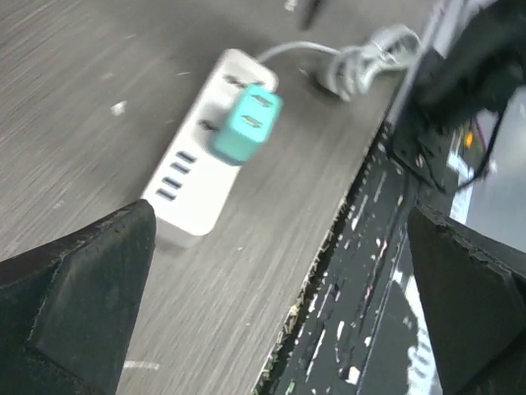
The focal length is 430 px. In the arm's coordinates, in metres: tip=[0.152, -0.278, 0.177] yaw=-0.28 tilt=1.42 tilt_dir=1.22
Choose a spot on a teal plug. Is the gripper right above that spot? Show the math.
Teal plug: pixel (242, 134)
Where the gripper would land: (166, 301)
Gap right in the picture ≈ 0.015 m
Gap up in the picture ≈ 0.088 m
Picture right, in the arm's axes = (cos(yaw), sin(yaw)) = (cos(-0.28), sin(-0.28)) = (0.961, -0.276)
Picture up, in the arm's axes = (-sin(yaw), cos(yaw)) = (0.276, 0.961)
Move = gap right × picture right + gap up × picture up = 0.015 × (0.961, -0.276) + 0.088 × (0.276, 0.961) = (0.039, 0.080) m
Target = tip + move = (0.152, -0.278) + (0.039, 0.080) = (0.191, -0.198) m
Length of the move = √(0.039² + 0.080²) = 0.089 m
Lined up (within 0.02 m)? 0.089 ≥ 0.02, so no
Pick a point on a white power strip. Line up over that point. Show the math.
White power strip: pixel (190, 185)
Where the gripper would land: (166, 301)
Gap right in the picture ≈ -0.002 m
Gap up in the picture ≈ 0.068 m
Picture right, in the arm's axes = (cos(yaw), sin(yaw)) = (cos(-0.28), sin(-0.28)) = (0.961, -0.276)
Picture up, in the arm's axes = (-sin(yaw), cos(yaw)) = (0.276, 0.961)
Move = gap right × picture right + gap up × picture up = -0.002 × (0.961, -0.276) + 0.068 × (0.276, 0.961) = (0.017, 0.066) m
Target = tip + move = (0.152, -0.278) + (0.017, 0.066) = (0.169, -0.212) m
Length of the move = √(0.017² + 0.066²) = 0.068 m
Lined up before the move (within 0.02 m)? 0.068 ≥ 0.02, so no
